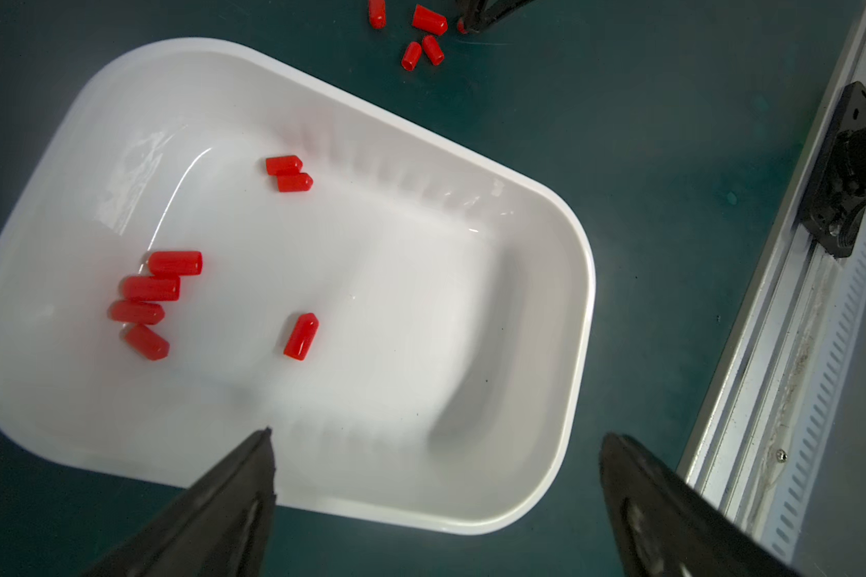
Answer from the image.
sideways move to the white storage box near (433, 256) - 0.7 cm to the left.
